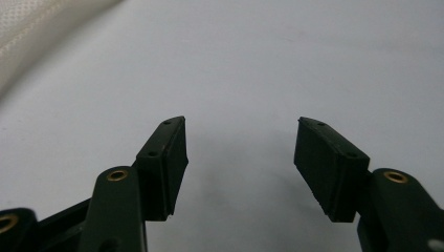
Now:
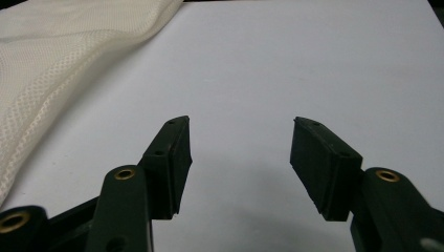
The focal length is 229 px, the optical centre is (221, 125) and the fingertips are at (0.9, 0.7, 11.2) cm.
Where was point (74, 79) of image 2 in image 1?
[30, 34]
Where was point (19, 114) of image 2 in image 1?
out of view
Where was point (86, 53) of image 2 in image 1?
[43, 3]
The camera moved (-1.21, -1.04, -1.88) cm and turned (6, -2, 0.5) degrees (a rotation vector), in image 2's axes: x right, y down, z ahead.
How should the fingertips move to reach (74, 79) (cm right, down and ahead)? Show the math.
Match in image 1: (30, 34)
Lens distortion: small
Without the rotation = (30, 34) rotated by (-6, 2, -0.5) degrees = (49, 64)
Parallax in x = 49 - 74 = -25 px
Pixels from centre = 49 - 221 = -172 px
Depth = (focal length * move right - pixels from centre * move ahead) / parallax = (229 * (-1.21) - (-172) * (-1.88)) / (-25) = (-277.09 - 323.36) / (-25) = -600.45 / (-25) = 24.0 cm
Right of the camera ≈ -15.6 cm
Down from the camera ≈ -4.9 cm
Offset = (right, down, depth) - fingertips = (-15.6, -4.9, 24.0) - (0.9, 0.7, 11.2) = (-16.5, -5.6, 12.8) cm
Between the fingers? no
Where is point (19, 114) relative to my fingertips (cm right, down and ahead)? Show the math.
Match in image 1: out of view, so can't triangulate
Estimated depth ≈ 19.6 cm
Right of the camera ≈ -17.5 cm
Down from the camera ≈ -0.9 cm
Offset = (right, down, depth) - fingertips = (-17.5, -0.9, 19.6) - (0.9, 0.7, 11.2) = (-18.4, -1.6, 8.4) cm
Between the fingers? no
